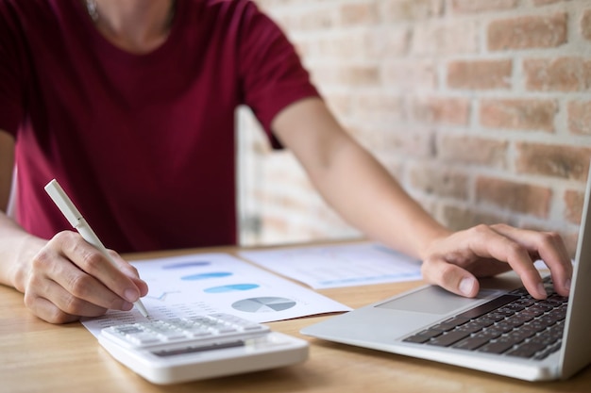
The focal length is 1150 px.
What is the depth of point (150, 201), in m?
1.329
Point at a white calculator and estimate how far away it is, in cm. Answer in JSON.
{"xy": [200, 348], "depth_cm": 78.6}
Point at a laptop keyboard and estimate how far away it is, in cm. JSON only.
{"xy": [505, 326], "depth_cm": 84.6}
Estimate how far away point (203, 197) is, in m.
1.369
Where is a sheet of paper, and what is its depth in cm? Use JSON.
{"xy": [216, 291], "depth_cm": 100.7}
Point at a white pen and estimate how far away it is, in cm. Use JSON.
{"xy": [81, 224], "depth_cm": 90.1}
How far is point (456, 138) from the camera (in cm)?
133.8
